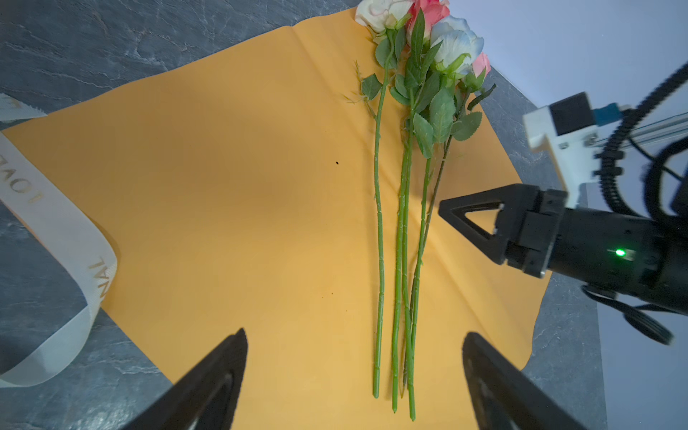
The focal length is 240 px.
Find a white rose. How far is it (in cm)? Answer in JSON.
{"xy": [450, 32], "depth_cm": 29.9}
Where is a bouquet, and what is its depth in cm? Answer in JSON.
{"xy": [431, 57], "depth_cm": 30.9}
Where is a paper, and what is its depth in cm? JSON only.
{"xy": [213, 163], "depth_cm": 22.6}
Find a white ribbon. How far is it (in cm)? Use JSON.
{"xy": [72, 239], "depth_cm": 17.1}
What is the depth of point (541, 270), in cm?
18.6
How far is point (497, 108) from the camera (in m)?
0.484
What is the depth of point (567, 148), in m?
0.206
